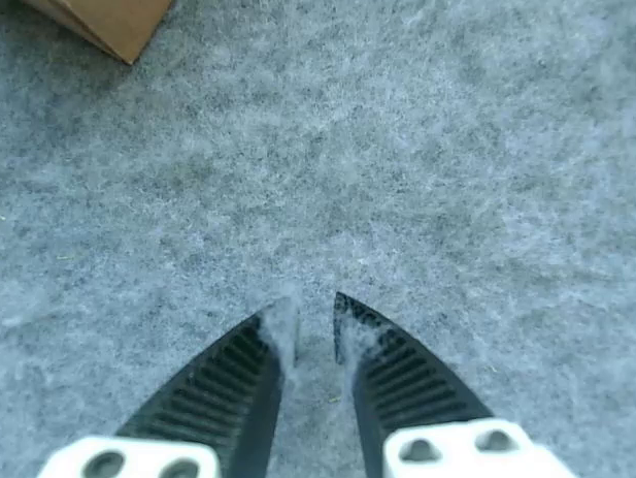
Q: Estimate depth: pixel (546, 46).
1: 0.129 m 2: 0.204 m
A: 1
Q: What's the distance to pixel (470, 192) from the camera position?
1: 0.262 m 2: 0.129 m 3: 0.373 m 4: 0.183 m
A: 2
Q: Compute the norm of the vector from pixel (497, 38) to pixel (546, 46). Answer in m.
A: 0.013 m
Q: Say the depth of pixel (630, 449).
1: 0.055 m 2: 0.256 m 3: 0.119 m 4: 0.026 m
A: 3
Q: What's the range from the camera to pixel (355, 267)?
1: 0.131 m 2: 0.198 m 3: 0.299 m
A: 1
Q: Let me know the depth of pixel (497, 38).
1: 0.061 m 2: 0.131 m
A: 2
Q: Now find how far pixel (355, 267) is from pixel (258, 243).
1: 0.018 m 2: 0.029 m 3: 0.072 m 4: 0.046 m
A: 2
